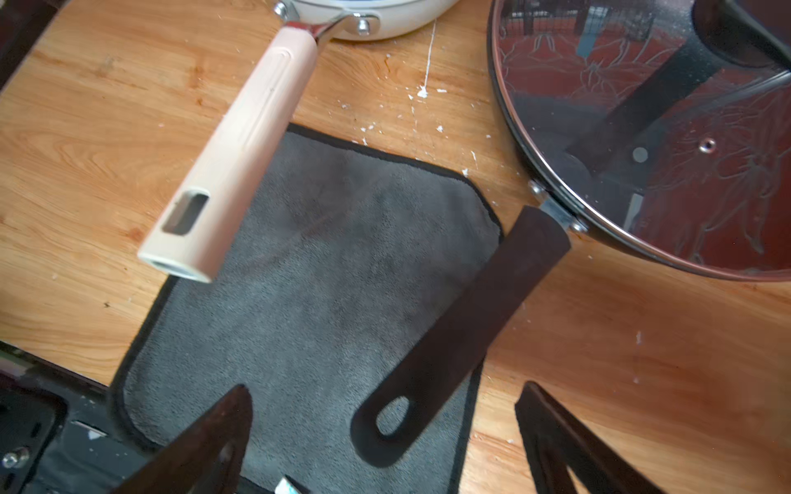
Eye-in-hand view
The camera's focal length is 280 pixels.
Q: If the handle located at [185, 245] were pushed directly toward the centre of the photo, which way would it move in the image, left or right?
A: right
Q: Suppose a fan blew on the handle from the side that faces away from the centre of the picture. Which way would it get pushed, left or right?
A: right
